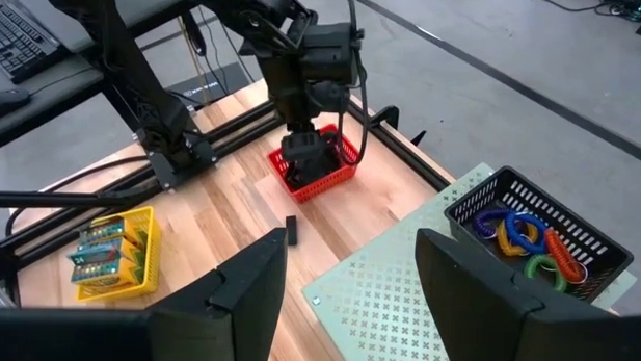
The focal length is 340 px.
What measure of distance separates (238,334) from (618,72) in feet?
8.864

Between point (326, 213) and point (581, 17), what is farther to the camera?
point (581, 17)

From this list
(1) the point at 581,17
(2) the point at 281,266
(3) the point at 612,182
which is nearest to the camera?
(2) the point at 281,266

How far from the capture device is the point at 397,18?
8.506 feet

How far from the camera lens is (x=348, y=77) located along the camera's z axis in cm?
42.5

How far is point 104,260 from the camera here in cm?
50.4

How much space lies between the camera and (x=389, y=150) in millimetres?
702

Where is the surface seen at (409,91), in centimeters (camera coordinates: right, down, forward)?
(55.2, -55.2, 208.9)

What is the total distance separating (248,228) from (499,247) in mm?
416

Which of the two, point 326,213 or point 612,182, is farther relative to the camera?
point 612,182

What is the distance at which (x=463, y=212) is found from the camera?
0.420 metres

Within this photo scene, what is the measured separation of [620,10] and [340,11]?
1.951m

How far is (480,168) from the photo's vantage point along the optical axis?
49.0 cm

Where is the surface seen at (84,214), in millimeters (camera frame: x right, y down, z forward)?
(-477, 69, 676)

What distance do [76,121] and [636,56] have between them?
350.8cm

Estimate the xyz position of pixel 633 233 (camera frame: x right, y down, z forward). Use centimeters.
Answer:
(132.3, 22.4, 141.4)

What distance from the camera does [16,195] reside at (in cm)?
54.4

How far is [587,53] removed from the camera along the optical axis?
6.938ft

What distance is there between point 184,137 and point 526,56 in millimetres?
2285

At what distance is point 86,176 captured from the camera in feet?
2.455

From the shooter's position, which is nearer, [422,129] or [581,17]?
[422,129]

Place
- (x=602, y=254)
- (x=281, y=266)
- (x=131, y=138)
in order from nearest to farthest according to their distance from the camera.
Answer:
(x=281, y=266) < (x=602, y=254) < (x=131, y=138)
